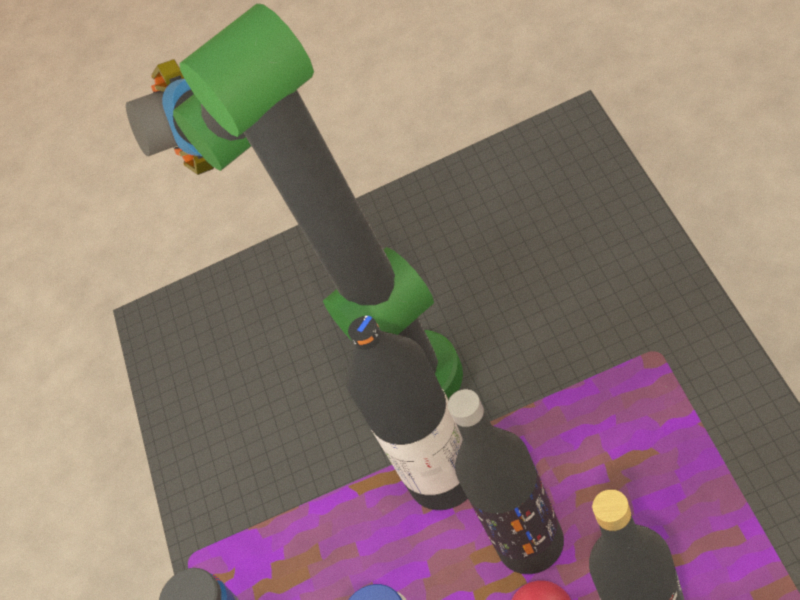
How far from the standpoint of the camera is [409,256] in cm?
172.1

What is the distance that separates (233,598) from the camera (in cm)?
138.4

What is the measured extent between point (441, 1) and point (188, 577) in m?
2.241

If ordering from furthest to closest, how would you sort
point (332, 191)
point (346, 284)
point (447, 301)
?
1. point (447, 301)
2. point (346, 284)
3. point (332, 191)

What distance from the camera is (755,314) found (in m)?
2.506

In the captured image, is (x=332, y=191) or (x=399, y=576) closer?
(x=332, y=191)

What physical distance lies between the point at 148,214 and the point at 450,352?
5.767ft

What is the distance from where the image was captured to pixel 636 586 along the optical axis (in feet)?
3.773

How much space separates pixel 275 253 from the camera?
5.887 ft

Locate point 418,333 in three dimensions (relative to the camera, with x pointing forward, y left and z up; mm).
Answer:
(1497, -21, -39)

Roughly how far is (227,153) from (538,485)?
1.657 ft

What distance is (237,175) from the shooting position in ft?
10.350

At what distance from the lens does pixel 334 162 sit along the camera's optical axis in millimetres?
1304

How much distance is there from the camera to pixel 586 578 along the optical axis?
4.539 feet

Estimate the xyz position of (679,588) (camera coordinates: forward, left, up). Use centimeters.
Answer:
(121.4, -26.3, -27.1)

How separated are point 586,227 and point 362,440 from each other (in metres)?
0.401

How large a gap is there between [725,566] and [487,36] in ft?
6.774

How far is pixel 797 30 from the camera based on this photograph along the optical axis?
290.4 cm

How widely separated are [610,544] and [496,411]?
1.412 ft

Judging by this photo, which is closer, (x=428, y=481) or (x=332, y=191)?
(x=332, y=191)

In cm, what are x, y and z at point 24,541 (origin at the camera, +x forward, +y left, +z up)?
(269.5, 78.5, -50.5)

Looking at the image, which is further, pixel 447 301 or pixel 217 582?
pixel 447 301

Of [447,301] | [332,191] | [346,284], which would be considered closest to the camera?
[332,191]
